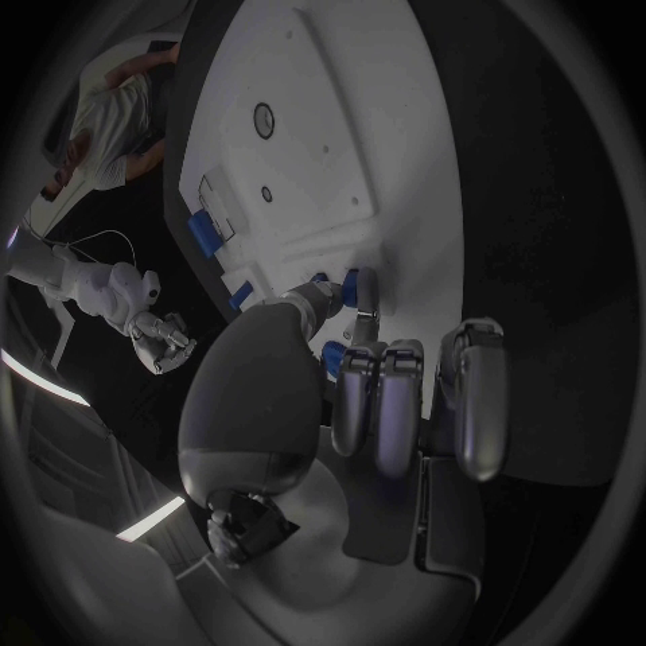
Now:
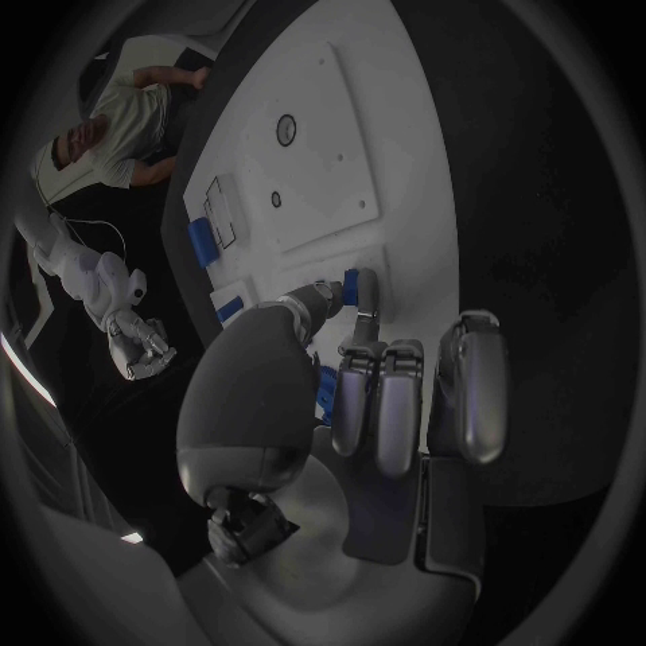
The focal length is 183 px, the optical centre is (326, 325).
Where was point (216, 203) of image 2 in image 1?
[209, 200]
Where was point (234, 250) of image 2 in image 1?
[237, 239]
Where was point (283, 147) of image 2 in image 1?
[264, 139]
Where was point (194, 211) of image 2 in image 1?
[192, 204]
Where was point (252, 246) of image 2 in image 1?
[253, 235]
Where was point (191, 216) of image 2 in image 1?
[190, 208]
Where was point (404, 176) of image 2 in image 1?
[401, 167]
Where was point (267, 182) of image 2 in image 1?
[254, 176]
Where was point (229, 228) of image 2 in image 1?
[226, 223]
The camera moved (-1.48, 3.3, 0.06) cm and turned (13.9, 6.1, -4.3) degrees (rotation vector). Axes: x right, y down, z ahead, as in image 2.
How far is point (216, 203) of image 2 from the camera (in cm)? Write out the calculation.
In image 1: (209, 200)
Lens distortion: too large to triangulate
Depth ≈ 18.5 cm
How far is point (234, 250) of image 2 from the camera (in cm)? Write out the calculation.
In image 1: (237, 239)
Lens distortion: too large to triangulate
Depth ≈ 23.1 cm
